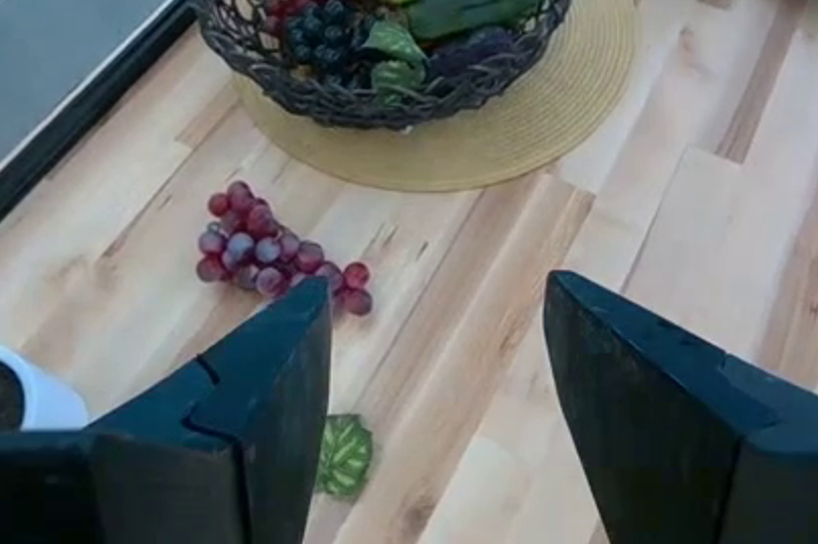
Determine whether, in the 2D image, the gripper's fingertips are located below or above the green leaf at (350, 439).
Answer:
above
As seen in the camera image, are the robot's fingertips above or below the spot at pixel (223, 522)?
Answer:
above
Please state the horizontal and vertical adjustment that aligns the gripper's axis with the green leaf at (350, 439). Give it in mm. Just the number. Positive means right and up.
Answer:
[-27, -233]
